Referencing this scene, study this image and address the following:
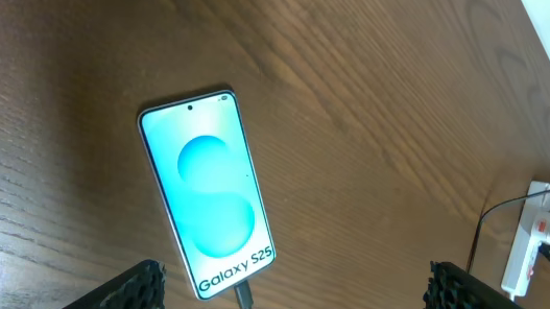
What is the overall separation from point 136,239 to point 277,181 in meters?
0.12

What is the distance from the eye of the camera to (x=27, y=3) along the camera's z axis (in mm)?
188

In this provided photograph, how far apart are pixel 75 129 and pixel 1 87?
1.53 inches

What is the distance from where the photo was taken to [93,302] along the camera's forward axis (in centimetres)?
7.0

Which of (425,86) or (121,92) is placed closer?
(121,92)

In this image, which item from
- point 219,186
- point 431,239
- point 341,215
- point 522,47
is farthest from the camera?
point 522,47

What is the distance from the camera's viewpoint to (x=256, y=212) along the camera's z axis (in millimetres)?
266

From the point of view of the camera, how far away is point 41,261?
20.1 cm

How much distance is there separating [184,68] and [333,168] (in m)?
0.16

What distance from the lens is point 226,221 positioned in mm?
254

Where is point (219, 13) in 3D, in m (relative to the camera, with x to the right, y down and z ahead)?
(-0.039, -0.101, 0.246)

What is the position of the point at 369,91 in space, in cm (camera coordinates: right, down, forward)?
(9.5, -6.3, 33.6)

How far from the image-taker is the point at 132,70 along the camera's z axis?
0.22m

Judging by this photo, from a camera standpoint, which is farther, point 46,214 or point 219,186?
point 219,186

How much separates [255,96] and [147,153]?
0.298 feet

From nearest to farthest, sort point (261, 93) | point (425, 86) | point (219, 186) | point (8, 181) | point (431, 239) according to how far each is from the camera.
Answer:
point (8, 181) → point (219, 186) → point (261, 93) → point (425, 86) → point (431, 239)

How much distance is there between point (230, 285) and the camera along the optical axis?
26.3 centimetres

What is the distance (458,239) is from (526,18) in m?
0.37

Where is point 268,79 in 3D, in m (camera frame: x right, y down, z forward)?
(-0.005, -0.059, 0.273)

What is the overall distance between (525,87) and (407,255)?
0.38m

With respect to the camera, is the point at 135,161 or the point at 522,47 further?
the point at 522,47

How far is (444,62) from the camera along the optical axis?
402 mm

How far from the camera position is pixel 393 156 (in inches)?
14.43
